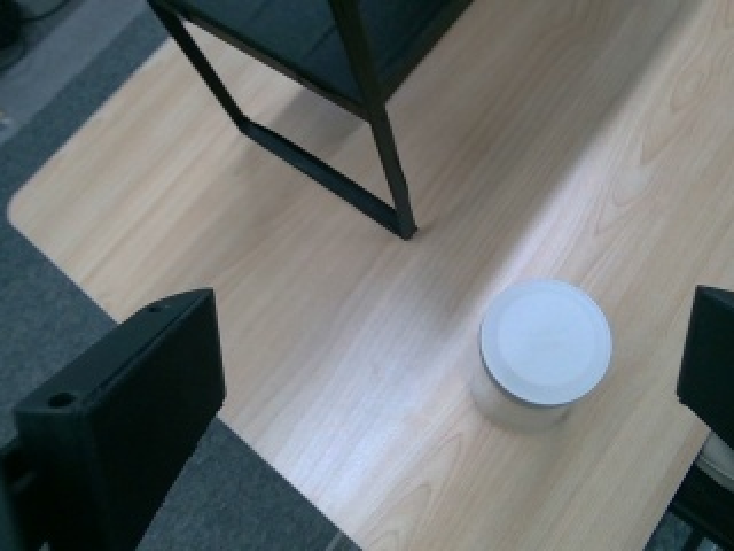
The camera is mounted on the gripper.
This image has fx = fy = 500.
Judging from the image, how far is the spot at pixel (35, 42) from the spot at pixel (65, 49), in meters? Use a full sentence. Going straight from the spot at pixel (35, 42) to the spot at pixel (65, 49) covers 0.11 meters.
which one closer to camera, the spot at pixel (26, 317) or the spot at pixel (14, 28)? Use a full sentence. Measured from the camera, the closer of the spot at pixel (26, 317) and the spot at pixel (14, 28) is the spot at pixel (26, 317).
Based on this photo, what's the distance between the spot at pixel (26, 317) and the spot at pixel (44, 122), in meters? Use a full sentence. As the crow flies, the spot at pixel (26, 317) to the spot at pixel (44, 122) is 0.54 meters.
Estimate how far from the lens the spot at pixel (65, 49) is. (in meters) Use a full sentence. The depth of the spot at pixel (65, 49) is 1.43 meters.
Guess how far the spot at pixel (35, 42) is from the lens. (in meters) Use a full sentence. The distance between the camera and the spot at pixel (35, 42) comes out to 1.46 meters.
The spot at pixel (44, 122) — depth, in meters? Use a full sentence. From the lens, the spot at pixel (44, 122) is about 1.35 meters away.
